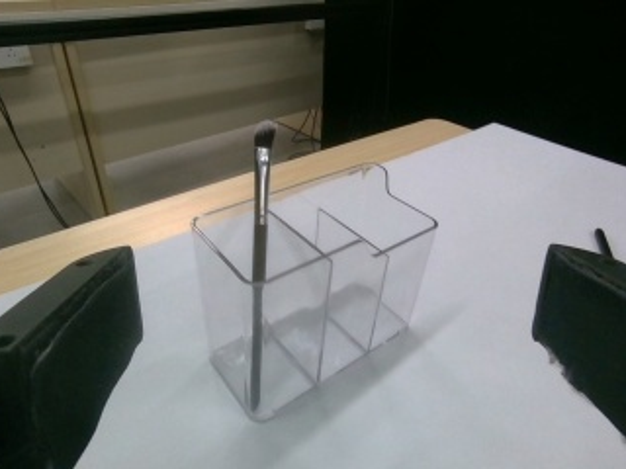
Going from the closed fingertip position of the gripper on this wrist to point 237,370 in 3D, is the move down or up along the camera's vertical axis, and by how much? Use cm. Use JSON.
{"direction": "down", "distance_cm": 6.4}

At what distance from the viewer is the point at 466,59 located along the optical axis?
1.218 metres

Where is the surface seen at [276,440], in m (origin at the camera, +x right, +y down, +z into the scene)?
(-0.019, 0.109, 0.222)

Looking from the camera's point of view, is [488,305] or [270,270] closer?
[270,270]

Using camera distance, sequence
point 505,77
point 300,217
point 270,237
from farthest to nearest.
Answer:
point 505,77 → point 300,217 → point 270,237

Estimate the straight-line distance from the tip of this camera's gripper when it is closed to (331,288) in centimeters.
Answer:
9.4

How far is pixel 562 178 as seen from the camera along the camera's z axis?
0.499 metres

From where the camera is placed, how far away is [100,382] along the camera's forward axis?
71 millimetres

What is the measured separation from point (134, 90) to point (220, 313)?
1348 mm

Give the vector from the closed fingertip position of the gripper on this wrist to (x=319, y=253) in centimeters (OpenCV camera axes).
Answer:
(-0.1, 0.1, 8.9)

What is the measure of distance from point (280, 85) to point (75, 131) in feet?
2.694

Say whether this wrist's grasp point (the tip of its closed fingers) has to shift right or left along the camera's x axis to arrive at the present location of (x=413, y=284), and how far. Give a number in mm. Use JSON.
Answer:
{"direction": "right", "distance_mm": 57}

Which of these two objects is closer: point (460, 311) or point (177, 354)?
point (177, 354)

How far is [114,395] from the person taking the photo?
0.235 m

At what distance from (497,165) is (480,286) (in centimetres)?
24.1

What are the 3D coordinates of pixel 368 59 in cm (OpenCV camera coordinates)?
(18.1, -57.5, 140.1)

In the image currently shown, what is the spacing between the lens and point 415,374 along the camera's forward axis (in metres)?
0.263

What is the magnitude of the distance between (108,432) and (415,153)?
1.468 ft

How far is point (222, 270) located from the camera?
191 millimetres

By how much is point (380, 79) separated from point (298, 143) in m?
0.746

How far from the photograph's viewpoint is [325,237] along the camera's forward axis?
264 mm

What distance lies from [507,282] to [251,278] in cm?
21.8

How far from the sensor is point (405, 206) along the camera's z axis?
0.854 ft

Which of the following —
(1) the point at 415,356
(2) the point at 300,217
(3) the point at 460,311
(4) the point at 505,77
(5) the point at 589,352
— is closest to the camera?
(5) the point at 589,352

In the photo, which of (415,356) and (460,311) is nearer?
(415,356)

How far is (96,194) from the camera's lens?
140.7 centimetres

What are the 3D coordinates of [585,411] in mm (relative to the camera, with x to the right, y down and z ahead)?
(157, 102, 250)
